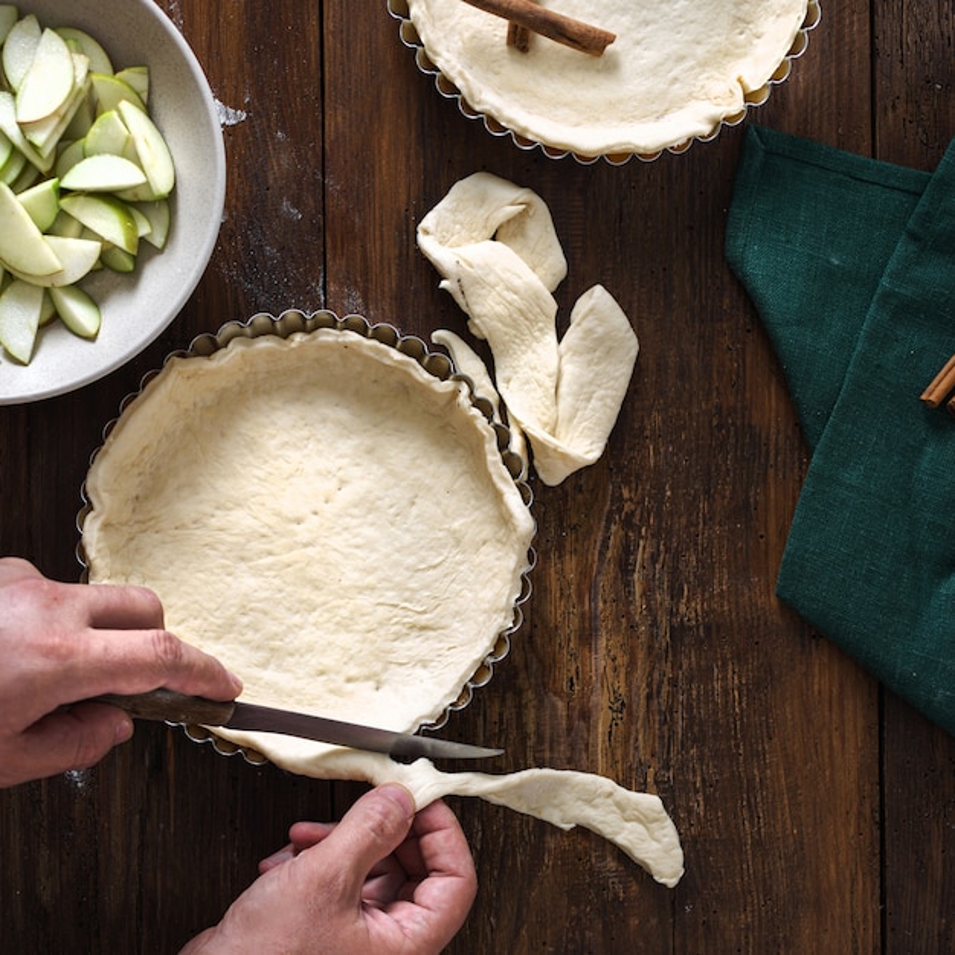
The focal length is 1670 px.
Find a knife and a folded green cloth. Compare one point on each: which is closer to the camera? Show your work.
Knife: at (287, 723), depth ~ 78.7 cm
Folded green cloth: at (859, 397), depth ~ 86.9 cm
Depths: 78.7 < 86.9
Closer: knife
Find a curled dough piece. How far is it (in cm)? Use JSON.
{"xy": [540, 801], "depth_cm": 85.3}
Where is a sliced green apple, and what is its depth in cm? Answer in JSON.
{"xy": [150, 150], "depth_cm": 81.2}
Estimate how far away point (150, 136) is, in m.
0.815
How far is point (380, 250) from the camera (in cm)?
87.5
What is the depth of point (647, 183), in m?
0.883
